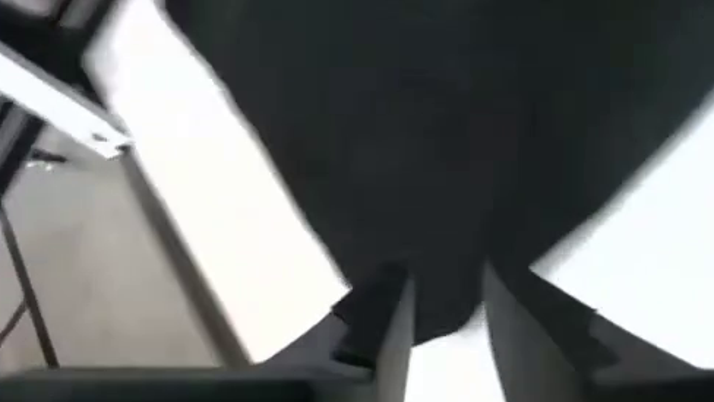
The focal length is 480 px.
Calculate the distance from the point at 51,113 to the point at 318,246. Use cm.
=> Best guess: 25.1 cm.
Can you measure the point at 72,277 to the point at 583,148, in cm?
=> They're about 224.2 cm apart.
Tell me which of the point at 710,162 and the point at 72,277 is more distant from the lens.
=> That would be the point at 72,277.
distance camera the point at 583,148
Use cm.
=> Looks like 17.5 cm.
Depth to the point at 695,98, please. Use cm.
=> 15.8 cm.
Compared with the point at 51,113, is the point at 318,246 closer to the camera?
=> yes
